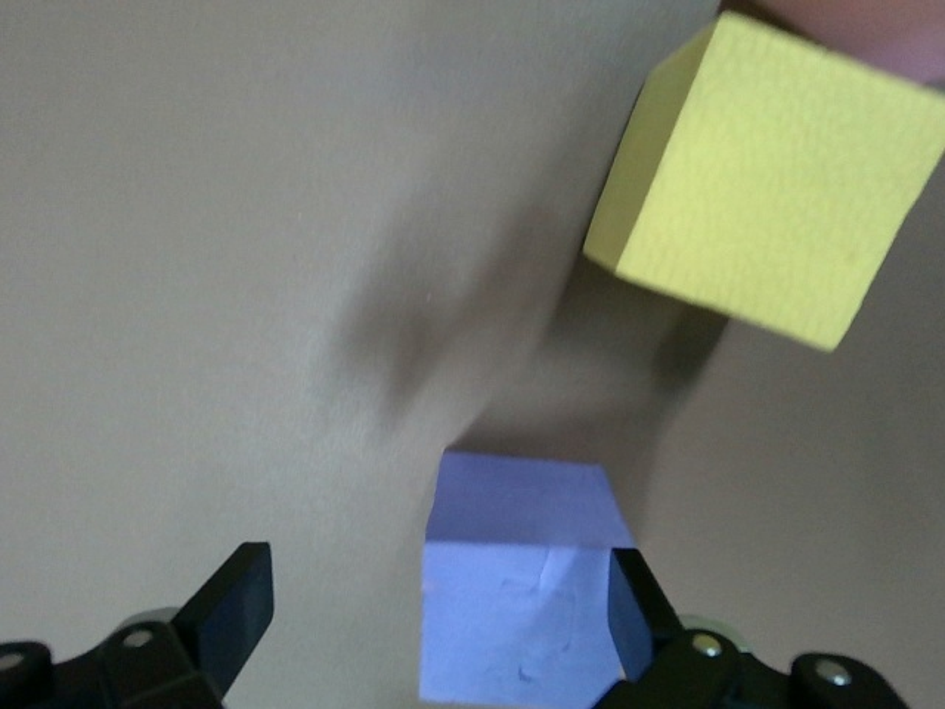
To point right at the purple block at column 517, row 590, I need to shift 2.2 cm to the right and 0.7 cm down.
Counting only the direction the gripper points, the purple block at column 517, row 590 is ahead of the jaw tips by 0.6 cm.
